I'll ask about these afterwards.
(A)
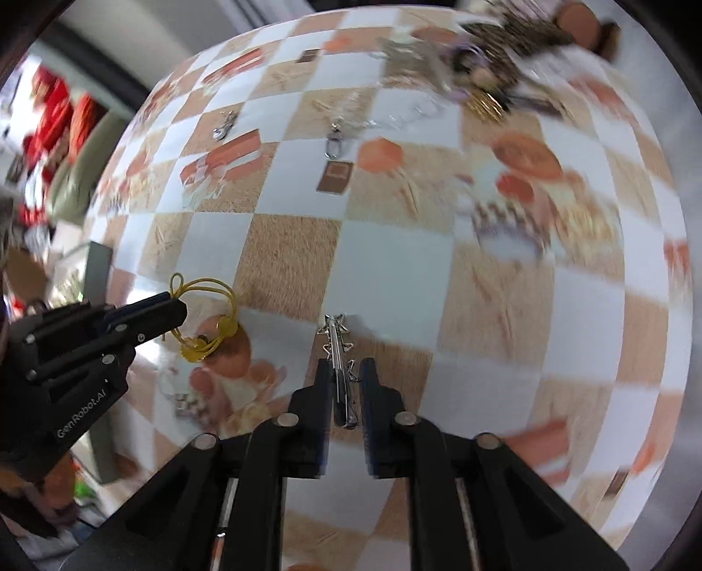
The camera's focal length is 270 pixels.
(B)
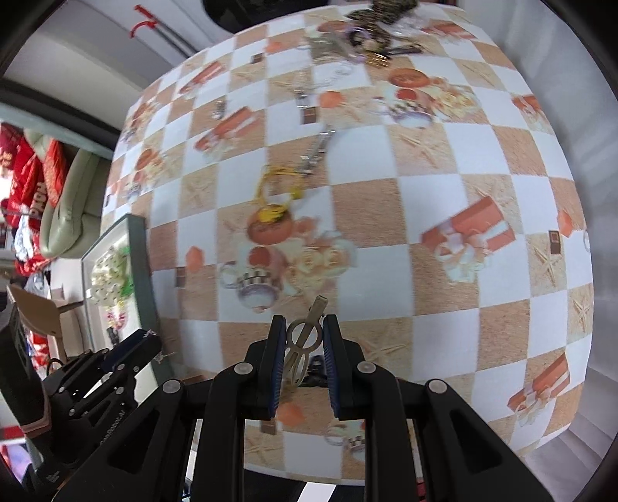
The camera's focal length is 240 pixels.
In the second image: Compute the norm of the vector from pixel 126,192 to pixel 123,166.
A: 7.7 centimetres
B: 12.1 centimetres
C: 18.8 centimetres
A: 7.7 centimetres
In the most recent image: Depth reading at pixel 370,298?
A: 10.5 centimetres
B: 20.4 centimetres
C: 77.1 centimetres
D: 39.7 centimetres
B: 20.4 centimetres
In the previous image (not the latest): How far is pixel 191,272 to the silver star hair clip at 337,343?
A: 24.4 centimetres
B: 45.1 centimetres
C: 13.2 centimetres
C: 13.2 centimetres
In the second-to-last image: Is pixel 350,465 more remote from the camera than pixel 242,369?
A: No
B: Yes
A: No
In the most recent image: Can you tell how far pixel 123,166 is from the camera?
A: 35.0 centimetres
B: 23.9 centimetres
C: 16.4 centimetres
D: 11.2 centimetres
A: 35.0 centimetres
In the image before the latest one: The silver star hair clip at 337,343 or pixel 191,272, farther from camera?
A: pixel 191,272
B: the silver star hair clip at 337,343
A: pixel 191,272
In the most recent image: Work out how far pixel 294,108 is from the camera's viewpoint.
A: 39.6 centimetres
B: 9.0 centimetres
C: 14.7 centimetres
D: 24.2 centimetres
D: 24.2 centimetres
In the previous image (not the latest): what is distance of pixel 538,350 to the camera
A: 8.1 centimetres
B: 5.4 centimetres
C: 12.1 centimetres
C: 12.1 centimetres
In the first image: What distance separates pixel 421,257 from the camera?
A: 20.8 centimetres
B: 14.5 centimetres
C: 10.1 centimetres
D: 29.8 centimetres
B: 14.5 centimetres
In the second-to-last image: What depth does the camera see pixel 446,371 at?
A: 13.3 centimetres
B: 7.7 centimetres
A: 13.3 centimetres
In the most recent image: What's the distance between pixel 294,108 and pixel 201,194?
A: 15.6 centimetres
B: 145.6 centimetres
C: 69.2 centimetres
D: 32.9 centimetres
A: 15.6 centimetres
